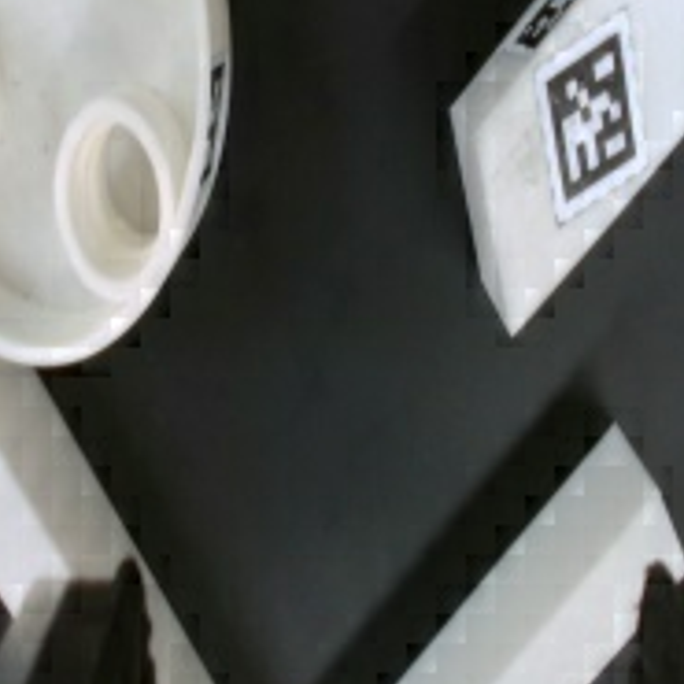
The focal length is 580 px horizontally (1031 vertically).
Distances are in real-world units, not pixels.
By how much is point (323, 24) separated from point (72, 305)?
9.0 cm

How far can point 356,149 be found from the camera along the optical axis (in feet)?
0.625

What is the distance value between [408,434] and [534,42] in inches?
3.41

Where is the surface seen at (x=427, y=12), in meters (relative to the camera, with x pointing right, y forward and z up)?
(0.027, 0.183, 0.059)

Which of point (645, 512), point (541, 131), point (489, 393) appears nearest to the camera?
point (541, 131)

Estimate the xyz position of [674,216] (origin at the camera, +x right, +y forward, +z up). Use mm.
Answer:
(113, 196, 24)

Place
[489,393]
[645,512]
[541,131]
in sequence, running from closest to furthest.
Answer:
[541,131], [645,512], [489,393]

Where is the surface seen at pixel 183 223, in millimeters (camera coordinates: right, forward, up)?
(-44, 162, 18)

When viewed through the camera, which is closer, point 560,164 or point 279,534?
point 560,164

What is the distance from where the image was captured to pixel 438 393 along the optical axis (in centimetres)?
20.6

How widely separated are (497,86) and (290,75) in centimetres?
6.5

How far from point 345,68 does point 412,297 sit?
4.9 centimetres

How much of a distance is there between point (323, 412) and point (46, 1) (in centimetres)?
11.3

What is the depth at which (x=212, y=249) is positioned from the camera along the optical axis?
0.196 meters

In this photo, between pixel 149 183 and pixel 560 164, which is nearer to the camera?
pixel 560 164

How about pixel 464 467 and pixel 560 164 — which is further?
pixel 464 467

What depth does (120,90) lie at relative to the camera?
16.4 centimetres

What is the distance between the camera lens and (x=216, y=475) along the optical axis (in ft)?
0.691

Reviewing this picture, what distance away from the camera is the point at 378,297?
0.200 m

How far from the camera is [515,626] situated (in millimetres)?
197

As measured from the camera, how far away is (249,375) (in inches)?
8.03

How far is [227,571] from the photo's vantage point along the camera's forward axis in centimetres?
21.7

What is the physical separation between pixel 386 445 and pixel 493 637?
52 mm
